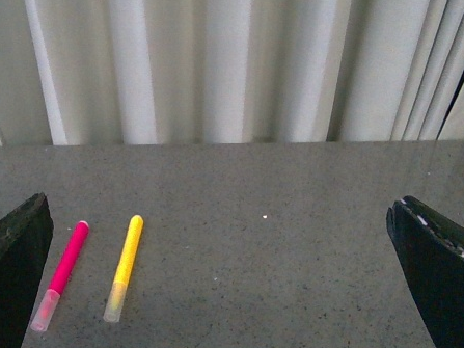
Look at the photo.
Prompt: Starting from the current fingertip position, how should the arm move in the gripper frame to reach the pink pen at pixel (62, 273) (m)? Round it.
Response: 0.13 metres left, 0.28 metres down, 0.21 metres forward

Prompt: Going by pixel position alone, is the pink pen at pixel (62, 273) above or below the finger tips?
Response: below

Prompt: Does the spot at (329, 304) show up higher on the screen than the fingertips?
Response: no

